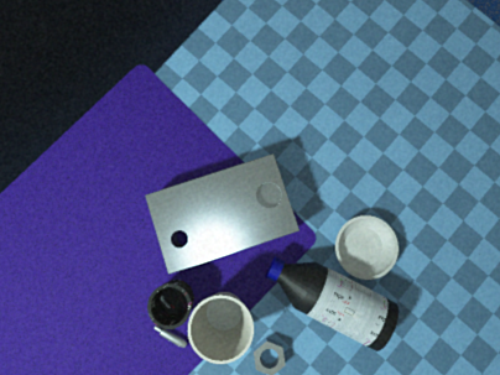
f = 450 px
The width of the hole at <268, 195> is 3.3 cm.
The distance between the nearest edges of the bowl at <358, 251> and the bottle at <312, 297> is 0.7 cm.
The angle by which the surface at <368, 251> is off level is 0°.
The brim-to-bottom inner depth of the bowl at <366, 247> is 1.7 cm.
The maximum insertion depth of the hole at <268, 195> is 1.0 cm.
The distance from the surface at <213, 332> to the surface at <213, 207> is 16.6 cm.
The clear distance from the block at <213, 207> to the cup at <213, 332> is 4.2 cm.
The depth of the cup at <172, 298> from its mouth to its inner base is 5.4 cm.
